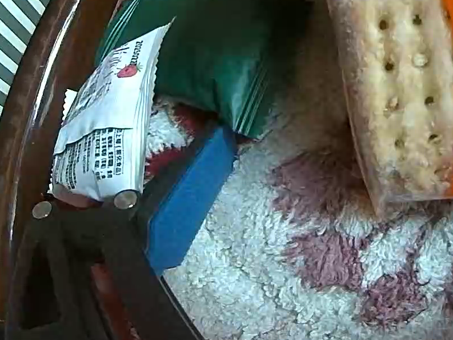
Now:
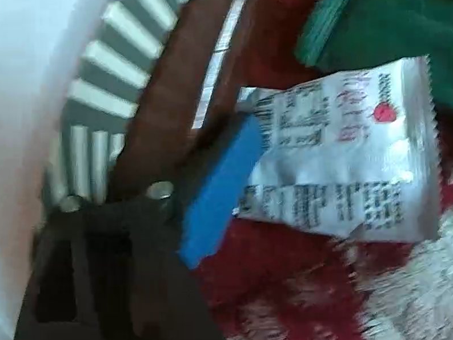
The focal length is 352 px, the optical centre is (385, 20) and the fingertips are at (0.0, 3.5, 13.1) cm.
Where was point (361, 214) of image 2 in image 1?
[92, 163]
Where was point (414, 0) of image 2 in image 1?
out of view
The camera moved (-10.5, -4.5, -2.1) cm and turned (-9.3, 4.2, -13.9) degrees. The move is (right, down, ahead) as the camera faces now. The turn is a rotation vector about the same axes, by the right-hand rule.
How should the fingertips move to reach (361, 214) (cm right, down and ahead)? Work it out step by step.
In image 1: (92, 163)
Lens distortion: too large to triangulate
Estimated depth ≈ 9.6 cm
Right of the camera ≈ -0.7 cm
Down from the camera ≈ 5.9 cm
Offset = (right, down, depth) - fingertips = (-0.7, 5.9, 9.6) - (0.0, 3.5, 13.1) = (-0.7, 2.4, -3.5) cm
Is that point where the fingertips would close? maybe
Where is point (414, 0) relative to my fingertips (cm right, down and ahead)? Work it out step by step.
In image 1: out of view, so can't triangulate
Estimated depth ≈ 14.1 cm
Right of the camera = (x - centre x) × depth / focal length = (414 - 385) × 14.1 / 352 = 1.2 cm
Down from the camera = (y - centre y) × depth / focal length = (0 - 20) × 14.1 / 352 = -0.8 cm
Offset = (right, down, depth) - fingertips = (1.2, -0.8, 14.1) - (0.0, 3.5, 13.1) = (1.2, -4.3, 1.0) cm
Is that point where the fingertips would close? no
